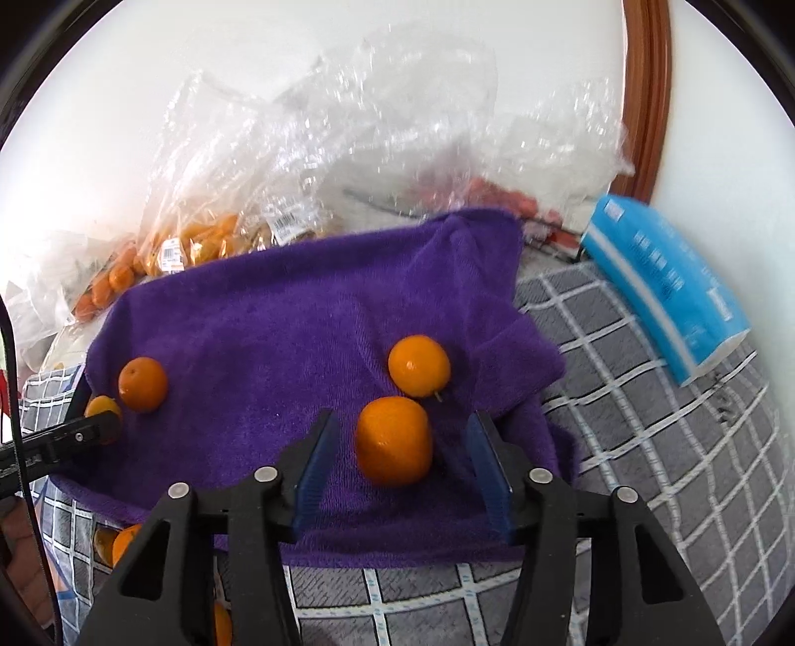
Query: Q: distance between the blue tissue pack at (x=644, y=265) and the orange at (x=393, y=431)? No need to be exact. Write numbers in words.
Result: Eight inches
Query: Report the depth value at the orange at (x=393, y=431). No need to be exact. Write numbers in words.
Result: Five inches
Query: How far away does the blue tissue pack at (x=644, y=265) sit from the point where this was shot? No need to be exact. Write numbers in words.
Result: Seven inches
